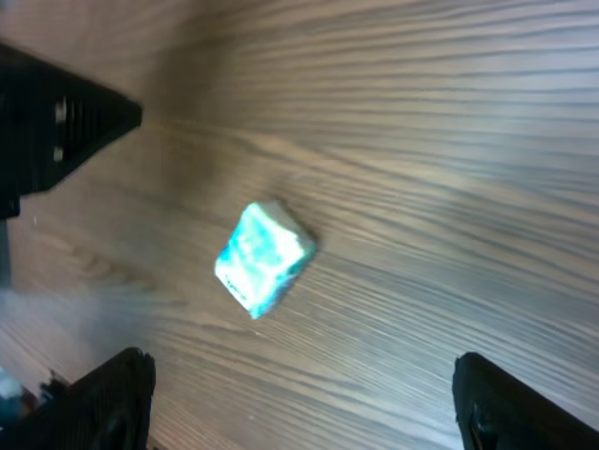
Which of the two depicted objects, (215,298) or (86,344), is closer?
(215,298)

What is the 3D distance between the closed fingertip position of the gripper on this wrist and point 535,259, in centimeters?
17.8

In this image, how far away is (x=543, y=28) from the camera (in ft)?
0.652

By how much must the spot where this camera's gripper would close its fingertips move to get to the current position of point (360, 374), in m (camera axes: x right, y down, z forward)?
(0.041, 0.073, 0.196)

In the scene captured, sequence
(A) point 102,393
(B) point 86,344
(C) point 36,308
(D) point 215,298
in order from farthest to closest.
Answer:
(C) point 36,308, (B) point 86,344, (D) point 215,298, (A) point 102,393

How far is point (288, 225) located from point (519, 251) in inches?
5.77

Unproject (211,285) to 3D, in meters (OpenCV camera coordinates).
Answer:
(-0.077, 0.053, 0.359)

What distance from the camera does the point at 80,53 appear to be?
40.6 centimetres

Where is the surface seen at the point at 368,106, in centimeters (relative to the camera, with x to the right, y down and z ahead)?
(4.4, -7.5, 25.5)

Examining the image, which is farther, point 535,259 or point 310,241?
point 310,241

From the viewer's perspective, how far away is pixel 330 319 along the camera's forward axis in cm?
29.7

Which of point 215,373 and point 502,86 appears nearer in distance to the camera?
point 502,86

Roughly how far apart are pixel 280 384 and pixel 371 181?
0.611 feet

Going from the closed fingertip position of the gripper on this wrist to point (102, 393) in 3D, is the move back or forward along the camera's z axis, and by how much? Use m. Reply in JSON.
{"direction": "back", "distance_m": 0.020}

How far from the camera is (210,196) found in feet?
1.122

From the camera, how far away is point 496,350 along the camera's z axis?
0.237 metres

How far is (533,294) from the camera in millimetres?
221

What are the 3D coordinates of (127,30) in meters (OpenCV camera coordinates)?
(-0.153, -0.174, 0.363)

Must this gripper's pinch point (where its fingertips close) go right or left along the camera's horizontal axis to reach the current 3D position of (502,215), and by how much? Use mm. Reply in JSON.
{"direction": "right", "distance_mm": 111}

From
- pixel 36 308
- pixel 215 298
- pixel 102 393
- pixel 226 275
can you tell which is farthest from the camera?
pixel 36 308

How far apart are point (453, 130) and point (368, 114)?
54mm

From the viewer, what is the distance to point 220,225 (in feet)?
1.119

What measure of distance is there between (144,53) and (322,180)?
0.208m

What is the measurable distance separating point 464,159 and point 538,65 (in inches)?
2.31

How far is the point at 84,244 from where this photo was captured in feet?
1.510

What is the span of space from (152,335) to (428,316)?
29.0 cm

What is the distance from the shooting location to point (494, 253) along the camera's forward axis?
0.228 m
